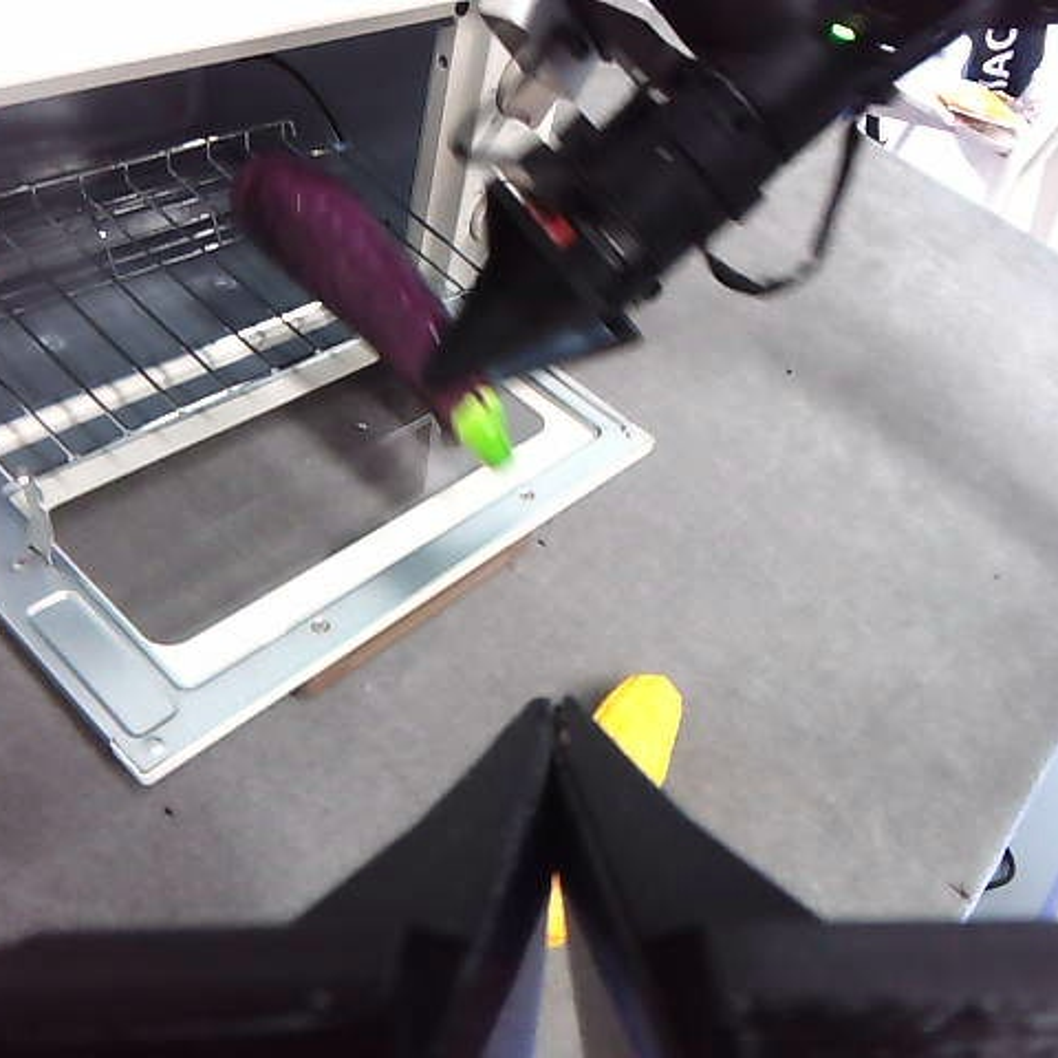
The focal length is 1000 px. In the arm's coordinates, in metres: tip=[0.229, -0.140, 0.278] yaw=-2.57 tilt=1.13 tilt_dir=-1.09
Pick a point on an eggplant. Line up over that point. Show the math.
Eggplant: at (344, 261)
Going straight down, the gripper lands: below the picture
Gap right in the picture ≈ -0.065 m
Gap up in the picture ≈ 0.320 m
Picture right, in the arm's axes = (cos(yaw), sin(yaw)) = (cos(-2.57), sin(-2.57)) = (-0.841, -0.541)
Picture up, in the arm's axes = (-sin(yaw), cos(yaw)) = (0.541, -0.841)
Move = gap right × picture right + gap up × picture up = -0.065 × (-0.841, -0.541) + 0.320 × (0.541, -0.841) = (0.228, -0.234) m
Target = tip + move = (0.229, -0.140) + (0.228, -0.234) = (0.457, -0.374) m
Distance to move = √(0.228² + (-0.234)²) = 0.327 m
Lined up before the move (within 0.02 m)? 0.327 ≥ 0.02, so no
